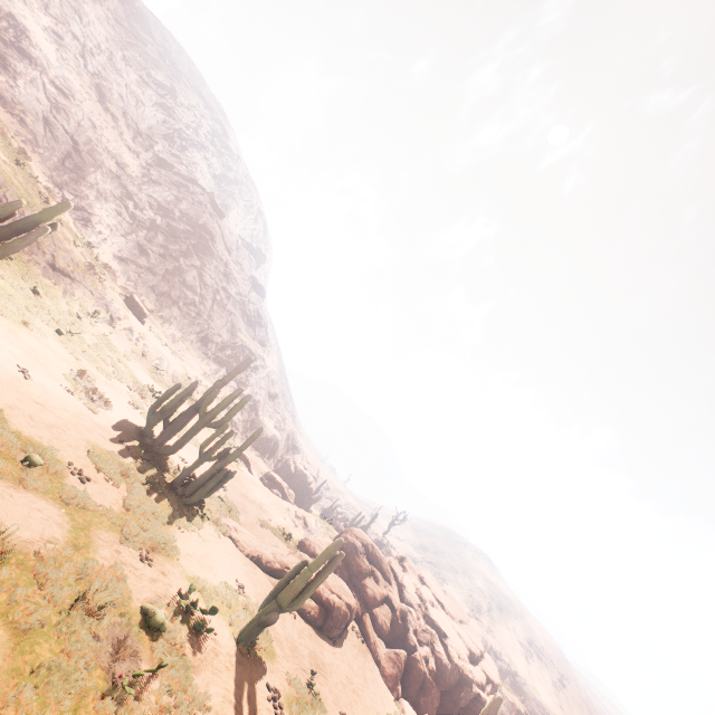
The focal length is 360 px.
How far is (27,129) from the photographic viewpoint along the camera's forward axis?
31.8m

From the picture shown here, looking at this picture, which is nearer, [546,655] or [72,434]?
[72,434]

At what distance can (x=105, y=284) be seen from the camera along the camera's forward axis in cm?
2530

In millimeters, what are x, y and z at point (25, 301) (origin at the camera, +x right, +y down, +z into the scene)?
(-14686, -2493, 15797)

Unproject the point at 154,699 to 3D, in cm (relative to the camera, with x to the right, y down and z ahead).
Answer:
(-337, 569, 594)

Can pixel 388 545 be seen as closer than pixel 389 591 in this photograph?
No

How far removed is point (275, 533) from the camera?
20484 mm

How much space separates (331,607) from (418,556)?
60.9 metres

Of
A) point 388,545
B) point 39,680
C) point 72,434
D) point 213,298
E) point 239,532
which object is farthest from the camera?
point 388,545

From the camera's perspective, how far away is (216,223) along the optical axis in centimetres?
5653

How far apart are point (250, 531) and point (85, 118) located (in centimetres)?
4927

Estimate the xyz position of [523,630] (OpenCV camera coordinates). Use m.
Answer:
(29.50, 48.57, 63.56)

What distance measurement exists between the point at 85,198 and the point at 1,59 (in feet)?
41.0

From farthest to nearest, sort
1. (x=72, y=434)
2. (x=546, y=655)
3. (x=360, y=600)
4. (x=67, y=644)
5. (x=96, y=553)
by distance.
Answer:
(x=546, y=655) > (x=360, y=600) > (x=72, y=434) > (x=96, y=553) > (x=67, y=644)

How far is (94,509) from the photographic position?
27.3 feet

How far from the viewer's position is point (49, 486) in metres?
7.69

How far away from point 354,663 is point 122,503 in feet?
39.8

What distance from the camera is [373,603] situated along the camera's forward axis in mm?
19281

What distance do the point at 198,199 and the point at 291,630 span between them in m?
60.0

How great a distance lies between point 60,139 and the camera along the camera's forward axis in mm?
35844

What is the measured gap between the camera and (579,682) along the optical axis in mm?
65250

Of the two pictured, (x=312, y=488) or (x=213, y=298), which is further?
(x=213, y=298)

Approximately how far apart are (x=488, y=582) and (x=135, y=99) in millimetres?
106018
